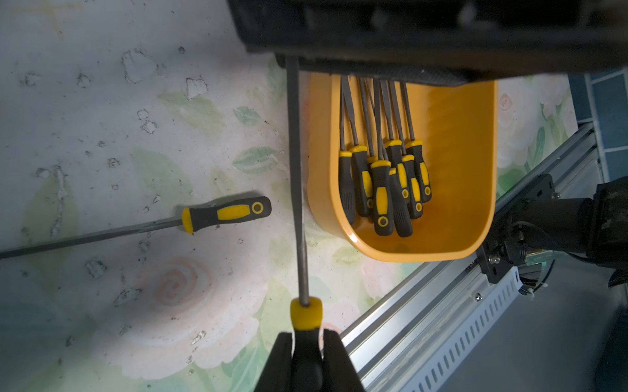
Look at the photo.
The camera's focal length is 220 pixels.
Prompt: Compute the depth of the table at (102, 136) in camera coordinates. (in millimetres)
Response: 137

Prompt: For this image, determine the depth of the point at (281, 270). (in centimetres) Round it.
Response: 18

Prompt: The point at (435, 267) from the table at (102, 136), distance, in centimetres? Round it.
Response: 32

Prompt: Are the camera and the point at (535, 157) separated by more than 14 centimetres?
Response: Yes.

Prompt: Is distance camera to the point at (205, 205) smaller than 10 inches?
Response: Yes.

